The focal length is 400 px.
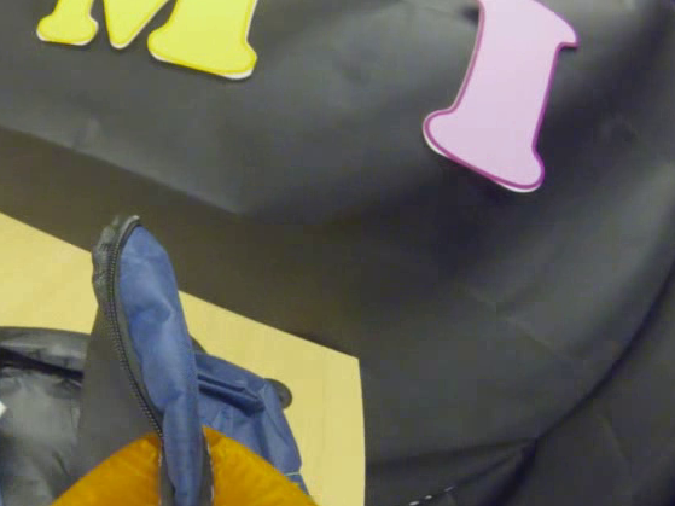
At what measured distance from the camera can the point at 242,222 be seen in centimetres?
51.2

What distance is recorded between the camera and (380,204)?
0.486 m

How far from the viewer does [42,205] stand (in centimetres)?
51.8

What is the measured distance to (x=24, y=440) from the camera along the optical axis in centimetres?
22.7

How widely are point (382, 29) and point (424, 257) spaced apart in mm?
317

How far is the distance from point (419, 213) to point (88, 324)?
453 mm

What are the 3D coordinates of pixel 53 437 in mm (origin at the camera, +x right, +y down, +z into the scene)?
(-239, 191, 250)

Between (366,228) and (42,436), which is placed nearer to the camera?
(42,436)

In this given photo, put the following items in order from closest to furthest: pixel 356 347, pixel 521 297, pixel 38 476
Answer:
1. pixel 38 476
2. pixel 521 297
3. pixel 356 347

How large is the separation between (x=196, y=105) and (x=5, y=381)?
43.0 centimetres

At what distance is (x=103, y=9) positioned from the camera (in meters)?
0.380

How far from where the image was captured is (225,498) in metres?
0.084

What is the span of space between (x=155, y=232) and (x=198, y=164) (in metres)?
0.140

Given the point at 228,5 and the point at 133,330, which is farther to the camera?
the point at 228,5

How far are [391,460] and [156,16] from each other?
0.884 meters

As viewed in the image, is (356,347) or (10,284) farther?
(356,347)

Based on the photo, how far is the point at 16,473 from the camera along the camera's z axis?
0.194 metres

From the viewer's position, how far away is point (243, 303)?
590mm

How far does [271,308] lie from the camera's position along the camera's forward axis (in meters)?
0.588

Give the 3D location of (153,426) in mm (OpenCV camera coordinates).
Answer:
(-58, 68, 113)

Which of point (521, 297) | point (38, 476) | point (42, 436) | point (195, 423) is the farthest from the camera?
point (521, 297)

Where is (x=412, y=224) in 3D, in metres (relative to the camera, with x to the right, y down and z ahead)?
(0.097, -0.042, 0.495)

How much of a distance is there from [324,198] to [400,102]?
6.52 inches
